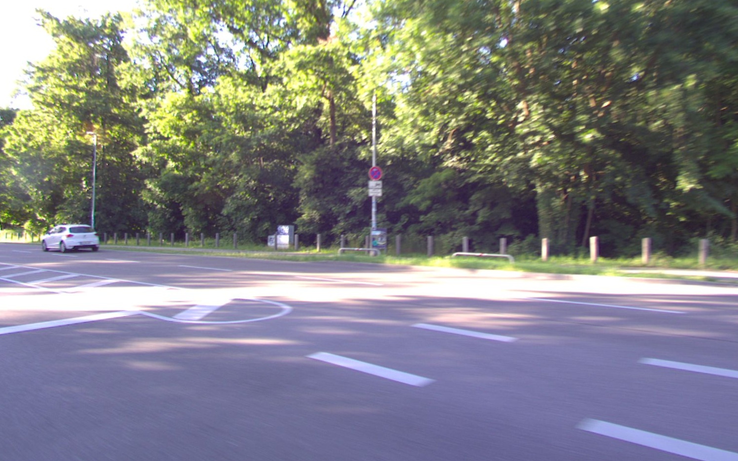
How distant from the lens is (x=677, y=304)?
8416 mm

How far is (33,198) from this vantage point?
58.6 metres

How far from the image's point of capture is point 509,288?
420 inches

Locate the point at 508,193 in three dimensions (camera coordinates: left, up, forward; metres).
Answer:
(-5.98, 1.56, 21.01)

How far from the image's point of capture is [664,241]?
1853cm

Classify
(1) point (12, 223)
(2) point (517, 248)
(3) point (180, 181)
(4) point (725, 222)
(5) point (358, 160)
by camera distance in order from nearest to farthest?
(2) point (517, 248)
(4) point (725, 222)
(5) point (358, 160)
(3) point (180, 181)
(1) point (12, 223)

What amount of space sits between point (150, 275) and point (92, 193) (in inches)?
1217

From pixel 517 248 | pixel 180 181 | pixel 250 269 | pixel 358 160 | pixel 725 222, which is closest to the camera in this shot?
pixel 250 269

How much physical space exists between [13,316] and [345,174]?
19.3 meters

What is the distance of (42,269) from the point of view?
1714 cm

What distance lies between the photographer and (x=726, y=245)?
62.7 ft

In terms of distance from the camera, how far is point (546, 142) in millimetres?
17320

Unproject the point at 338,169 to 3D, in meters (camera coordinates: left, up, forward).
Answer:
(1.63, 3.20, 26.49)

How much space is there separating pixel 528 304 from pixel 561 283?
303 centimetres

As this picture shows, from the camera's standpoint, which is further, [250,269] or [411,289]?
[250,269]

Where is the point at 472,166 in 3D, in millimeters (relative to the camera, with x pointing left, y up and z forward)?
(-4438, 2668, 20999)

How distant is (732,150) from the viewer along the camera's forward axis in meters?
15.7

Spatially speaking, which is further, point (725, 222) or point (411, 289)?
point (725, 222)

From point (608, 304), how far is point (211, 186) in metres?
25.5

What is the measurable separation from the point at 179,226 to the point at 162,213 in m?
1.62

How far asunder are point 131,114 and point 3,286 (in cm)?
4290

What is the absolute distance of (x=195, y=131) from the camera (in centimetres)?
3328

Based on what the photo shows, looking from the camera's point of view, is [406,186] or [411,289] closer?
[411,289]
